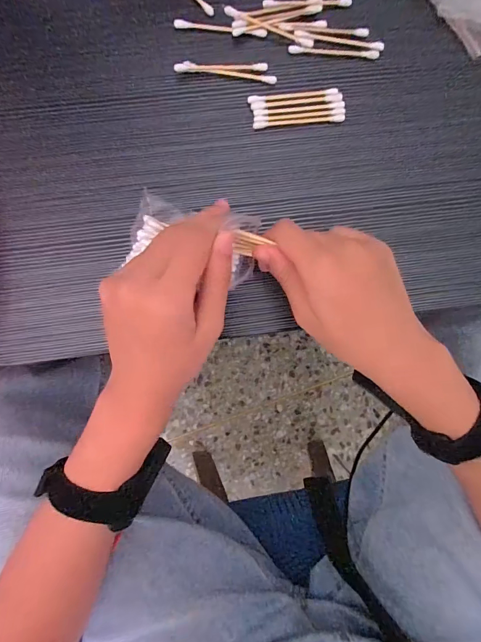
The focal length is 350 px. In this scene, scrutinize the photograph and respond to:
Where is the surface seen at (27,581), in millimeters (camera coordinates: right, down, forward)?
(-146, 178, 238)

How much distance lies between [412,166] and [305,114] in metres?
0.118

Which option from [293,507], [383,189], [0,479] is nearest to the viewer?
[0,479]

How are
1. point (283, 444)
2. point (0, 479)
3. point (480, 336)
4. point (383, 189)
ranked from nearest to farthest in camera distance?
point (0, 479) → point (480, 336) → point (383, 189) → point (283, 444)

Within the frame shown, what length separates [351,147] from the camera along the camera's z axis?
1.072 feet

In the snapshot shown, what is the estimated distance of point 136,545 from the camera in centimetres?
30.3

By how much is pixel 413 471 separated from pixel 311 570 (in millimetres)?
175

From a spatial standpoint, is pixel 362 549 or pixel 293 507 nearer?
pixel 362 549

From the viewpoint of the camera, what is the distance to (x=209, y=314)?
0.678 feet

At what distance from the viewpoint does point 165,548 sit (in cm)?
31.8

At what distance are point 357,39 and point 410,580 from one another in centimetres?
46.5

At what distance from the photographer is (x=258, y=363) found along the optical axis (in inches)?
29.31

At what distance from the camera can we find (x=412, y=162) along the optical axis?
12.47 inches

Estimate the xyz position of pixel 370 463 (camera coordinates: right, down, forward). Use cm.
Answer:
(14.9, 16.3, 39.9)

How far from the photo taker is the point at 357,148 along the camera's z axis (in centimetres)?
32.6

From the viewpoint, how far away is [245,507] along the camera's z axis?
1.437 ft

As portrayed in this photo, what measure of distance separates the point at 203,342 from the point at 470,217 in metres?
0.263

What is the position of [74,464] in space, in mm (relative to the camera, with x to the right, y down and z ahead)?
(-109, 94, 229)

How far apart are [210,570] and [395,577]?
6.96 inches

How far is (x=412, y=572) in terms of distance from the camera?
0.322 metres

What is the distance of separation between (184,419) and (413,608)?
0.502m

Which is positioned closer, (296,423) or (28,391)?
(28,391)

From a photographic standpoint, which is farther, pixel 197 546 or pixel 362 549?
pixel 362 549
